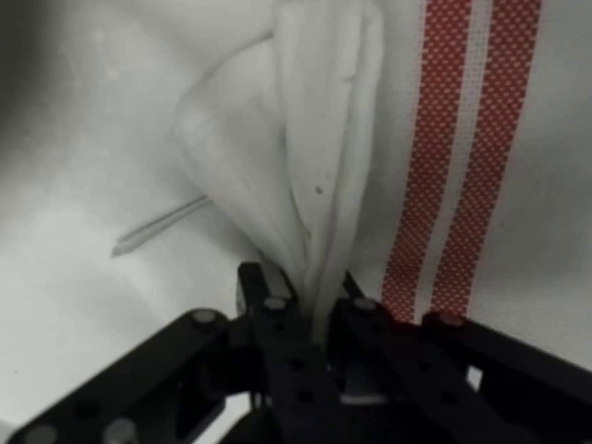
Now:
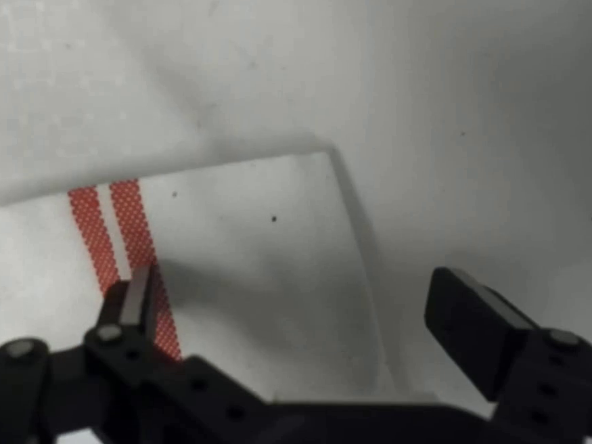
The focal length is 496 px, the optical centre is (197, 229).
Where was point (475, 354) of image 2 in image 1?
on the gripper
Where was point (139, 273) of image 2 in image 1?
on the gripper
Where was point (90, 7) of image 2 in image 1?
out of view
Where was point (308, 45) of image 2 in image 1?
out of view
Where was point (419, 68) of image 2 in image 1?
out of view
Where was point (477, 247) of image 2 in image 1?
out of view
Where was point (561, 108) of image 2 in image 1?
out of view
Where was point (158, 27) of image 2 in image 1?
out of view
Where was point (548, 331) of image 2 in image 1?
on the gripper
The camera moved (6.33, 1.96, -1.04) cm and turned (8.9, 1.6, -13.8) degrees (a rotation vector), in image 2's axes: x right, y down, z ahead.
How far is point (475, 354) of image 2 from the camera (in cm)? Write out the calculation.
In image 1: it moves with the camera, so can't triangulate
Depth by eye ≈ 13.5 cm
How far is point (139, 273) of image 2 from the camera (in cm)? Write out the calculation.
In image 1: it moves with the camera, so can't triangulate
Depth by eye ≈ 14.9 cm
